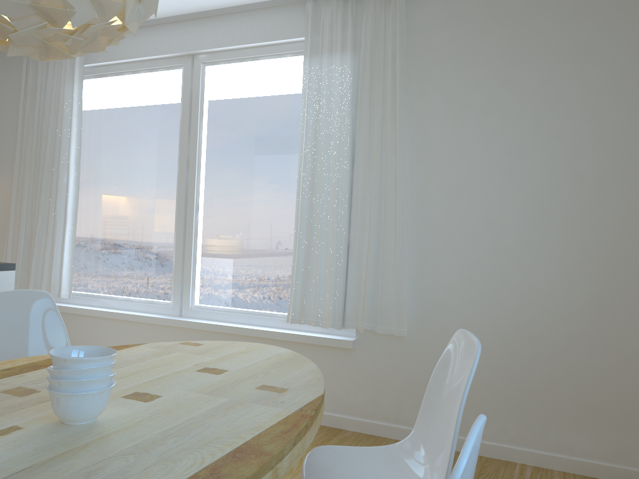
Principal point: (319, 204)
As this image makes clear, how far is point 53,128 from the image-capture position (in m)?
4.43

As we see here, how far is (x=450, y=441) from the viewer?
60.0 inches

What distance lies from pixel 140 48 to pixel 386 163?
2198mm

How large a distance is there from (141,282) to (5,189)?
161cm

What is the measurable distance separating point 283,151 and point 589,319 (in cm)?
210

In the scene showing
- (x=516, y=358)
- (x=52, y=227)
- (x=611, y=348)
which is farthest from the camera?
(x=52, y=227)

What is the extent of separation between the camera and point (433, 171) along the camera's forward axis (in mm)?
3224

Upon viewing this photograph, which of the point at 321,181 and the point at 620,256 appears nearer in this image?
the point at 620,256

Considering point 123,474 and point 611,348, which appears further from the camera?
point 611,348

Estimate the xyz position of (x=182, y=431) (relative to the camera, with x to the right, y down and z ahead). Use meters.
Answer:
(-0.31, 0.51, 1.25)

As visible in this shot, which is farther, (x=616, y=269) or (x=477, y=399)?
(x=477, y=399)

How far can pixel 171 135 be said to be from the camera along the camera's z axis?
4.15 metres

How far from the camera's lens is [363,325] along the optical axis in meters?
3.20

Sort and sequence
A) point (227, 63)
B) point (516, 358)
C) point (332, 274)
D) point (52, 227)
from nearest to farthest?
point (516, 358)
point (332, 274)
point (227, 63)
point (52, 227)

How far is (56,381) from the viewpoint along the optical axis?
1.24 m

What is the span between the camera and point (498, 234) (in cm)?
305

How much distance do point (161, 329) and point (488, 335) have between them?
2.26 m

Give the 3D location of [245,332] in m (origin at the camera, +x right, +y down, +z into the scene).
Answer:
(-0.48, 0.84, 3.62)

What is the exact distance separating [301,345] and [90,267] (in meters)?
1.97

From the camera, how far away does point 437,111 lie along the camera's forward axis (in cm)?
324

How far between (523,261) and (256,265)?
1.73 metres

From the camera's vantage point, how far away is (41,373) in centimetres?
168

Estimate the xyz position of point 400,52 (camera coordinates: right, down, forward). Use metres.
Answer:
(0.48, -0.90, 3.27)
